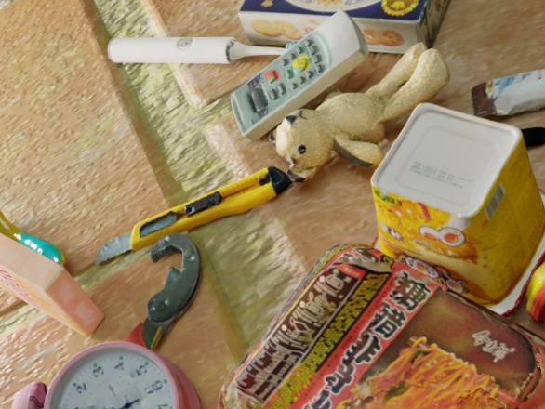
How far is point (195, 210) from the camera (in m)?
0.742
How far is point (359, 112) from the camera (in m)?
0.677
